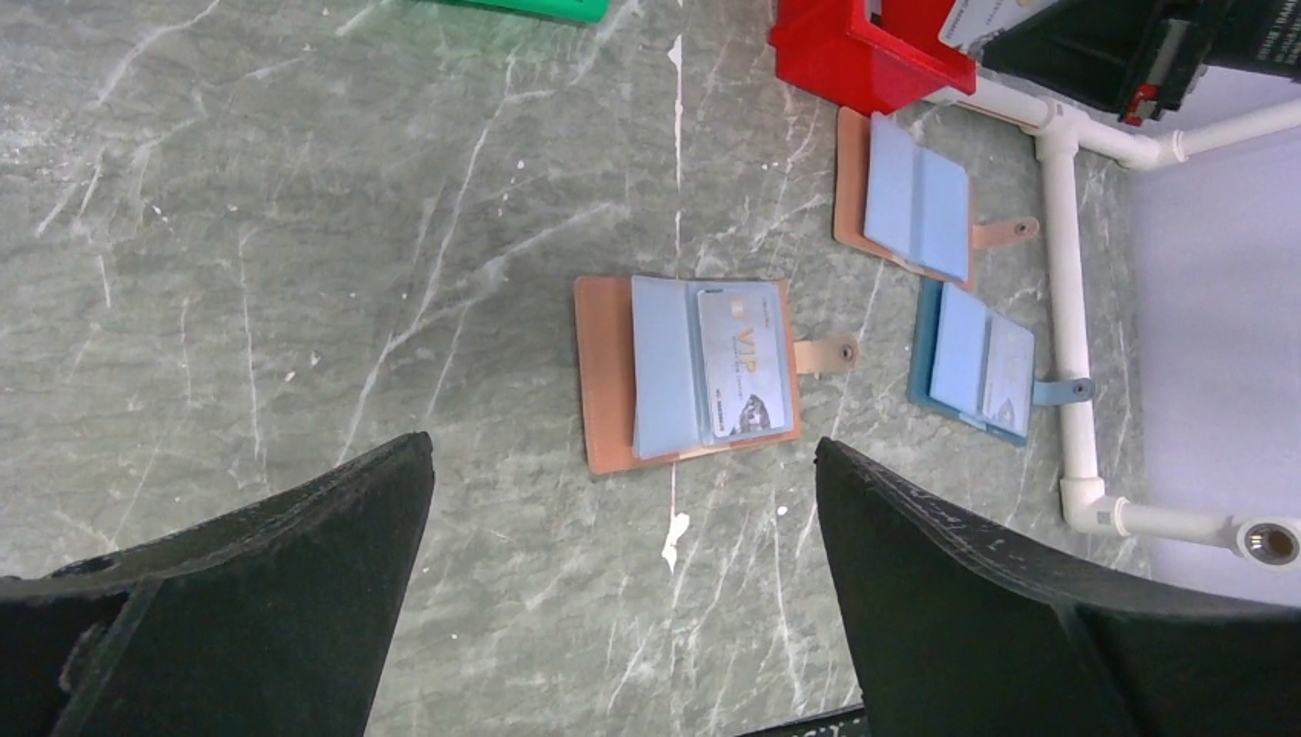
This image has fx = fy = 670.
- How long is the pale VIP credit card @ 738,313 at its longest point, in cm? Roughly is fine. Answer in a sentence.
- It's 9 cm long.
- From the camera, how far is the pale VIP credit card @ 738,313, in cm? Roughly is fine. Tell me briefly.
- About 41 cm.
